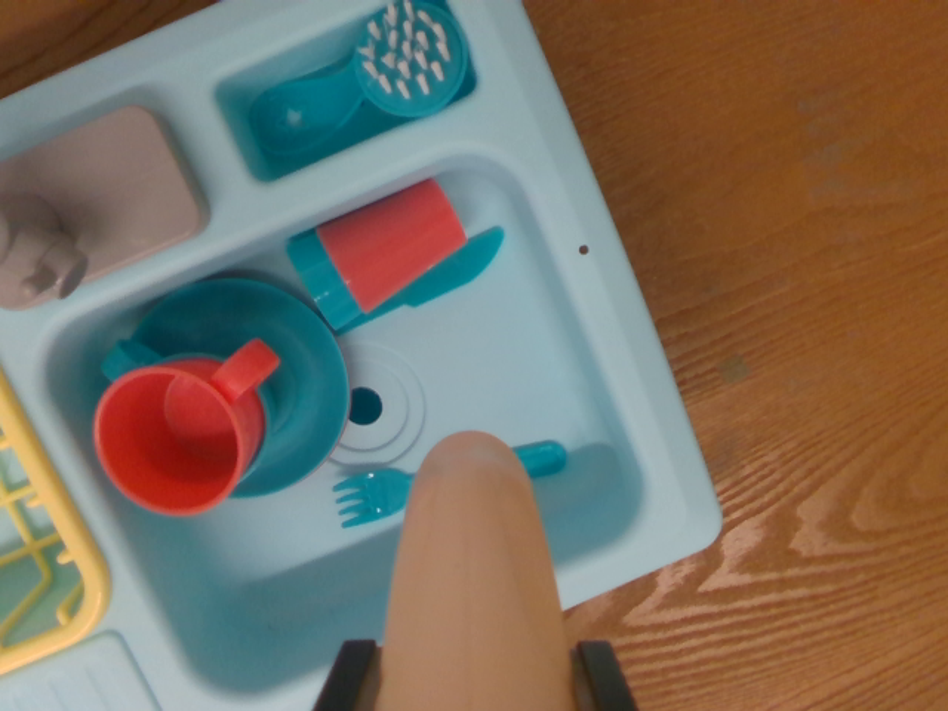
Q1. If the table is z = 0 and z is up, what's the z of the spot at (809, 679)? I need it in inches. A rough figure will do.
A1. 0 in

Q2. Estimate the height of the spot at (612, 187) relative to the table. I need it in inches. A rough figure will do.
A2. 0 in

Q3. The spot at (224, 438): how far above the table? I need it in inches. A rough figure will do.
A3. 3 in

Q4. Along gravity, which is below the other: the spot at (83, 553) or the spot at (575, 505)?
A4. The spot at (575, 505)

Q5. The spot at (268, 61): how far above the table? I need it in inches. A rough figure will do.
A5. 3 in

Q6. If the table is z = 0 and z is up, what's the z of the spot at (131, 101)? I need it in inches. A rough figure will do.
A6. 4 in

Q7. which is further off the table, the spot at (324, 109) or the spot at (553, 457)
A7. The spot at (324, 109)

